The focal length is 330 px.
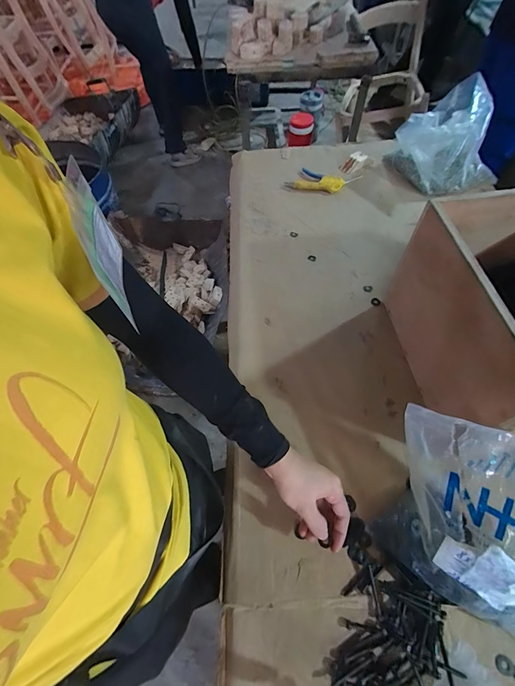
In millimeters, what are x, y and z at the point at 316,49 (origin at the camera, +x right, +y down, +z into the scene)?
(247, -1222, 1374)

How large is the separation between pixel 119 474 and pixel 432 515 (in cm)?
37.9

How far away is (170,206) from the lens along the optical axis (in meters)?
1.753

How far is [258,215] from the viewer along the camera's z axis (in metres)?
0.834

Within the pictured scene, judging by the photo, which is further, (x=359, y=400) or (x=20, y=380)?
(x=359, y=400)

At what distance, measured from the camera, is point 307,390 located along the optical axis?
22.85 inches

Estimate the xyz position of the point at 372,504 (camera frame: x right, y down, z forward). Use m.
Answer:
(0.168, 0.237, 0.484)

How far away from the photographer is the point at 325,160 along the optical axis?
3.016 feet

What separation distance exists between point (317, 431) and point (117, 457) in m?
0.372

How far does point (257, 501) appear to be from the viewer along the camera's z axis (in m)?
0.493

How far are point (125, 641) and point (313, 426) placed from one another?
1.153ft

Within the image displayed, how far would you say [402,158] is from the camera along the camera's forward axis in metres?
0.848

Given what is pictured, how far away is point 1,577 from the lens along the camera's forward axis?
14.8 cm

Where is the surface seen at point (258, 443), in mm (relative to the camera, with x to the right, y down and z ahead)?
(1, 121, 399)

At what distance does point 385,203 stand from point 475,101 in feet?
0.902

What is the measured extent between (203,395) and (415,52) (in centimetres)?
264.3

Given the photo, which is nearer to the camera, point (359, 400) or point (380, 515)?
point (380, 515)

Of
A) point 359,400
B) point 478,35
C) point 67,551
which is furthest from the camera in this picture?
point 478,35

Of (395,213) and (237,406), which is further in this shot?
(395,213)

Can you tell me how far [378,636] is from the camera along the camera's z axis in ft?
1.340

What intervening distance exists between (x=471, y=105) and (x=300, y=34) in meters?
1.139

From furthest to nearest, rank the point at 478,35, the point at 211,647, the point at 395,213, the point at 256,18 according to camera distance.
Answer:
1. the point at 478,35
2. the point at 256,18
3. the point at 211,647
4. the point at 395,213

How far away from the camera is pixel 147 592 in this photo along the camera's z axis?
31.1 cm
